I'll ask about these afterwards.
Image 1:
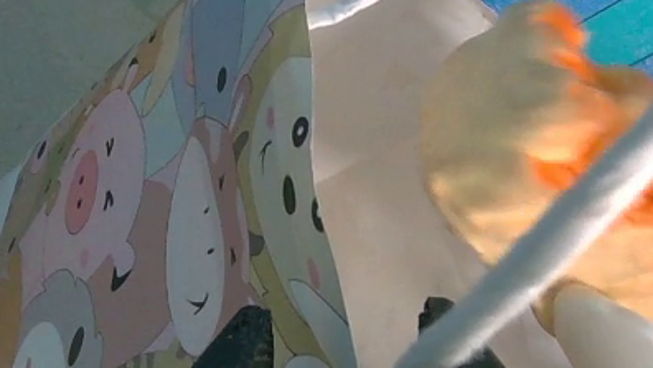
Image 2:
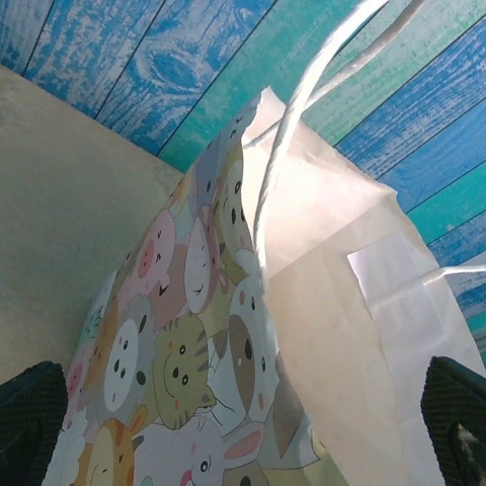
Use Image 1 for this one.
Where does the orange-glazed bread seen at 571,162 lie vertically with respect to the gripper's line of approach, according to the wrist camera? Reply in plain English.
In the end effector frame, the vertical misalignment between the approach axis and the orange-glazed bread seen at 571,162 is 6mm up.
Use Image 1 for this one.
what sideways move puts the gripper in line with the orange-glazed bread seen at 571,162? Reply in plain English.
The lateral move that lines the hand up with the orange-glazed bread seen at 571,162 is 44mm right.
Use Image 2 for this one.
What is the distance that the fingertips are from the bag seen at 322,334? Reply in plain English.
The separation between the fingertips and the bag seen at 322,334 measures 204mm.
